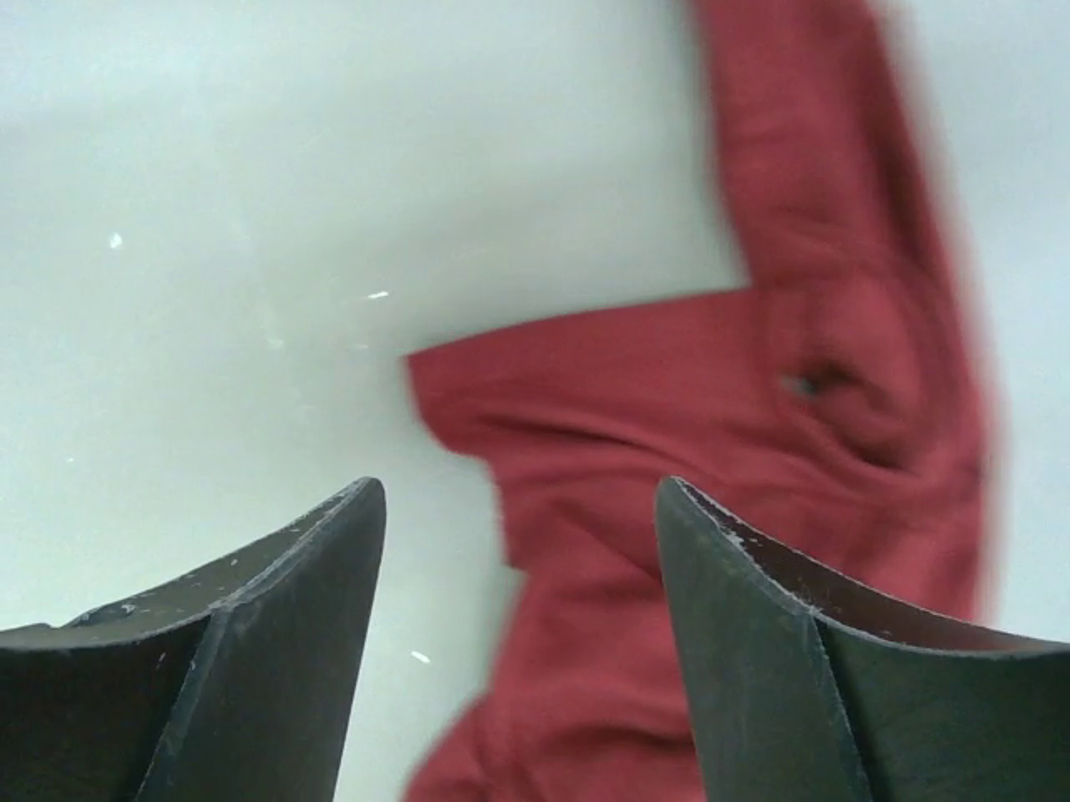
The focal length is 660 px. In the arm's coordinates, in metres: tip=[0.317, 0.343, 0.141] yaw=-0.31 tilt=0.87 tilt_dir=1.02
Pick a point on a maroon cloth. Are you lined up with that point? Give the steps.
Maroon cloth: at (811, 393)
Spot straight below the gripper: (441, 445)
Error right in the image ≈ 0.161 m
Error up in the image ≈ 0.021 m
Image right, in the arm's axes = (cos(yaw), sin(yaw)) = (cos(-0.31), sin(-0.31)) = (0.952, -0.305)
Image up, in the arm's axes = (-sin(yaw), cos(yaw)) = (0.305, 0.952)
Move = error right × image right + error up × image up = 0.161 × (0.952, -0.305) + 0.021 × (0.305, 0.952) = (0.160, -0.029) m
New position = tip + move = (0.317, 0.343) + (0.160, -0.029) = (0.477, 0.314) m
Length of the move = √(0.160² + (-0.029)²) = 0.163 m
Lined up (within 0.02 m)? 0.163 ≥ 0.02, so no
